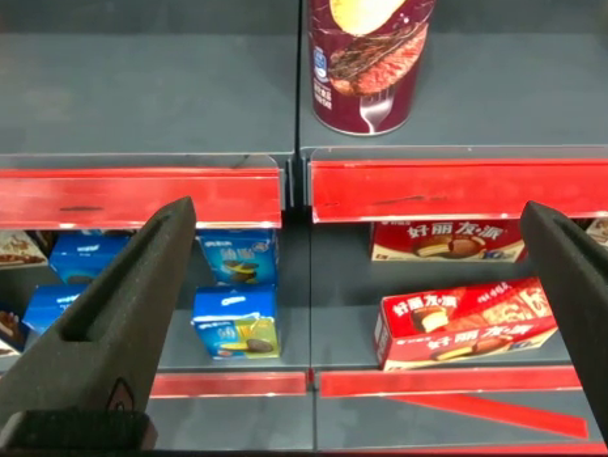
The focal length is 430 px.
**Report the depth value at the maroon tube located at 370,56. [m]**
0.218 m.

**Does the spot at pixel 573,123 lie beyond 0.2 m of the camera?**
Yes.

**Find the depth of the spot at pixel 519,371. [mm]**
501 mm.

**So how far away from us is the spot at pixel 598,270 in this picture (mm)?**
92 mm.

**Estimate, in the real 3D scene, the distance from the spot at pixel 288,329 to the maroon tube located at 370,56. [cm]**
37.6 cm.

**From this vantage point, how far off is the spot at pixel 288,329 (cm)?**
52.4 cm.

